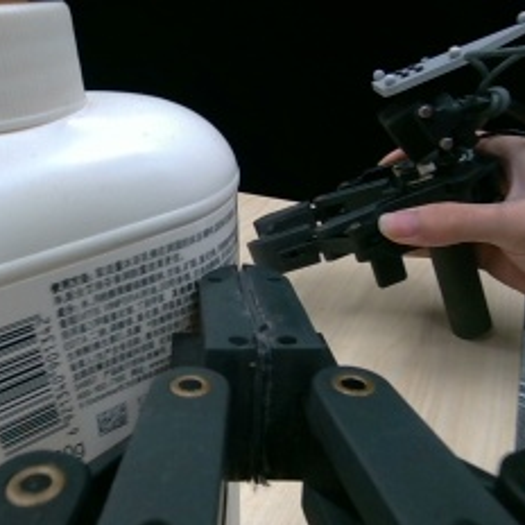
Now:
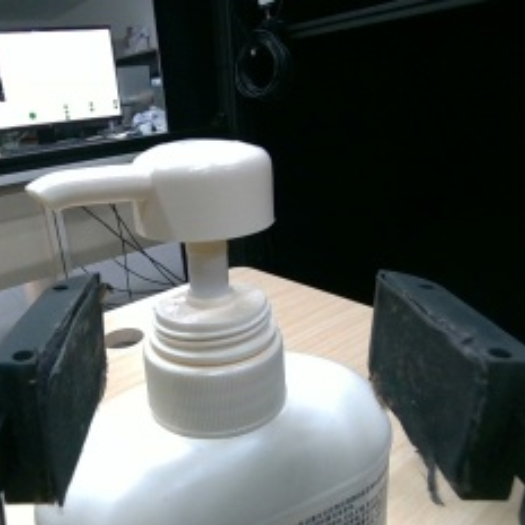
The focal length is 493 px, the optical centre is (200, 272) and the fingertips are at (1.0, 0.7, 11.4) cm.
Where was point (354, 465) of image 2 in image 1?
[178, 192]
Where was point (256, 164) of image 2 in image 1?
out of view
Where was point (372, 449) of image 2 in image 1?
[205, 176]
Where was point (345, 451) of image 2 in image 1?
[163, 172]
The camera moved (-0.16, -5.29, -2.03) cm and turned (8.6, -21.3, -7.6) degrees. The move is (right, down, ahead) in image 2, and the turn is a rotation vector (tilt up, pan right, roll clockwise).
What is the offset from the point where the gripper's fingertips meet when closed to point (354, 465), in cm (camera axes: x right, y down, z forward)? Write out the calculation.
In image 1: (178, 192)
Lens distortion: small
With the camera's turn undone = (178, 192) rotated by (-8.6, 21.3, 7.6) degrees = (373, 275)
Shift in y = 275 - 465 = -190 px
Pixels from centre = 275 - 272 = 3 px
Depth = (focal length * move down - pixels from centre * move ahead) / shift = (493 * (-5.29) - 3 * (-2.03)) / (-190) = (-2607.97 - (-6.09)) / (-190) = -2601.88 / (-190) = 13.7 cm
Right of the camera = (x - centre x) * depth / focal length = (354 - 200) * 13.7 / 493 = 4.3 cm
Down from the camera = (y - centre y) * depth / focal length = (465 - 272) * 13.7 / 493 = 5.4 cm
Offset = (right, down, depth) - fingertips = (4.3, 5.4, 13.7) - (1.0, 0.7, 11.4) = (3.3, 4.7, 2.3) cm
If I closed now, would that point be between the fingertips? no
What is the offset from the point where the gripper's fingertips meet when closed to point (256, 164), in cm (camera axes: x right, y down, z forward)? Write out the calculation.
In image 1: out of view, so can't triangulate
Estimated depth: about 10.7 cm
Right of the camera = (x - centre x) * depth / focal length = (256 - 200) * 10.7 / 493 = 1.2 cm
Down from the camera = (y - centre y) * depth / focal length = (164 - 272) * 10.7 / 493 = -2.3 cm
Offset = (right, down, depth) - fingertips = (1.2, -2.3, 10.7) - (1.0, 0.7, 11.4) = (0.2, -3.0, -0.7) cm
If I closed now, would that point be between the fingertips? no
